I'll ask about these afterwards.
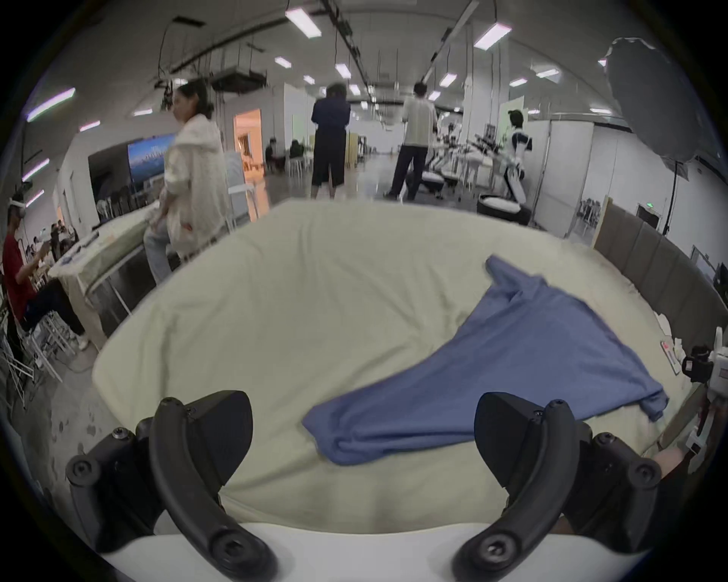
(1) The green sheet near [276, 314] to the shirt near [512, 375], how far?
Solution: roughly 400 mm
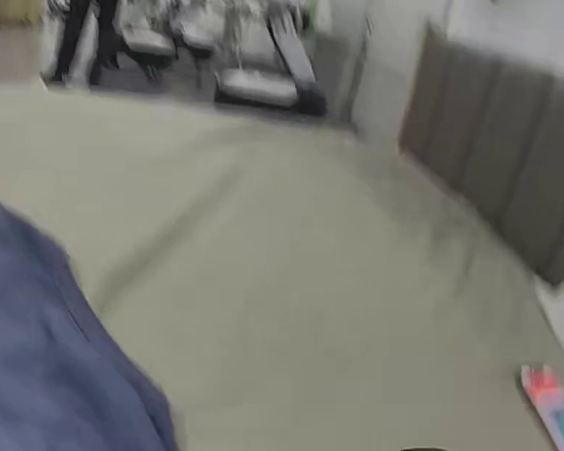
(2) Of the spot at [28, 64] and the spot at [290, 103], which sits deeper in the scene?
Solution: the spot at [28, 64]
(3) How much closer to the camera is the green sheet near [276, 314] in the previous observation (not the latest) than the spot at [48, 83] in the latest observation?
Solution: 2387 mm
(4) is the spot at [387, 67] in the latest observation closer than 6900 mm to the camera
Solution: yes
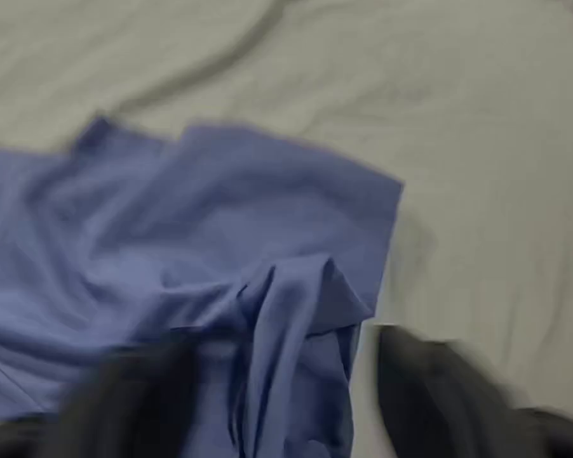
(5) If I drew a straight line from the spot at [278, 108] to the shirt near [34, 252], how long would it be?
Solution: roughly 182 mm
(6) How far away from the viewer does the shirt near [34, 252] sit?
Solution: roughly 193 mm
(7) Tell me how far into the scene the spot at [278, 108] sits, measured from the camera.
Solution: roughly 219 mm
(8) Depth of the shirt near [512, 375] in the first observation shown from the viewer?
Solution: roughly 259 mm
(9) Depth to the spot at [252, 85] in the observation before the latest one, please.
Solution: roughly 2542 mm
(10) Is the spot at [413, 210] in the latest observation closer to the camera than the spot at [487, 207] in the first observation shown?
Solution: yes
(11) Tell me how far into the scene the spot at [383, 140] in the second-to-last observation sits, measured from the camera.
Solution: roughly 3105 mm
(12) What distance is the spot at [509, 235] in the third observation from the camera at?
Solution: roughly 180 mm
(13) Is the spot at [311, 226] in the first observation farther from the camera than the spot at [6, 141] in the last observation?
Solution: yes
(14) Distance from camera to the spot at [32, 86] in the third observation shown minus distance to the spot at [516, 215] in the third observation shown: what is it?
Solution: roughly 38 mm
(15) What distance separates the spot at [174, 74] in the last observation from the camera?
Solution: roughly 231 mm
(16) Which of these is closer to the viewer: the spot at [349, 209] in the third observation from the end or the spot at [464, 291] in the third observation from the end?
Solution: the spot at [464, 291] in the third observation from the end
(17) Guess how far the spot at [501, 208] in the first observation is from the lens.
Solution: roughly 2146 mm
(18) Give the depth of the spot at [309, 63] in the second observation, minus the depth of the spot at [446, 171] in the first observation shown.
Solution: -1774 mm
